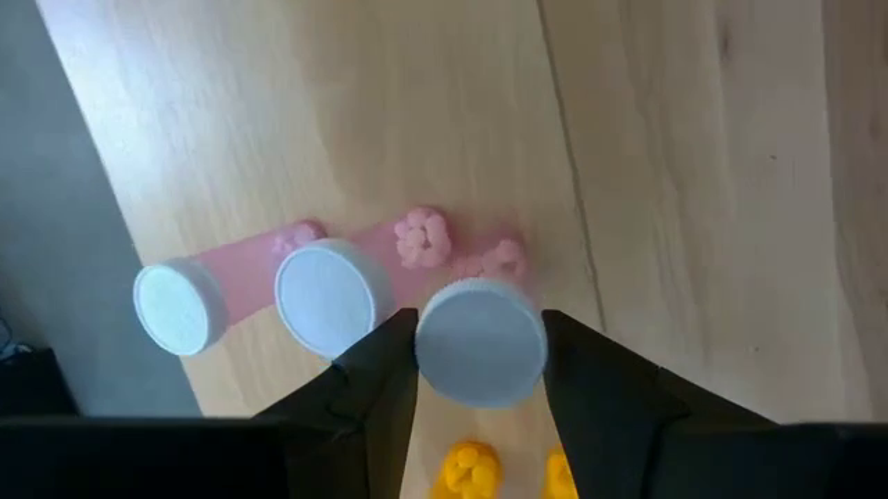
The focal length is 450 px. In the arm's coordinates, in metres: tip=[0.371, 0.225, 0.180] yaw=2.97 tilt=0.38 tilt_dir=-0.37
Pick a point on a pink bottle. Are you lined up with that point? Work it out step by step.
Pink bottle: at (480, 337)
Where the gripper would land: (488, 331)
Offset right in the image ≈ 0.005 m
Offset up in the image ≈ 0.008 m
Image right, in the arm's axes = (cos(yaw), sin(yaw)) = (cos(2.97), sin(2.97)) = (-0.985, 0.171)
Image up, in the arm's axes = (-sin(yaw), cos(yaw)) = (-0.171, -0.985)
Move = offset right * image right + offset up * image up = 0.005 * (-0.985, 0.171) + 0.008 * (-0.171, -0.985) = (-0.006, -0.007) m
Goal = tip + move = (0.371, 0.225) + (-0.006, -0.007) = (0.365, 0.218) m
Distance to move = sqrt((-0.006)^2 + (-0.007)^2) = 0.009 m
Lined up (within 0.02 m)? 0.009 < 0.02, so yes
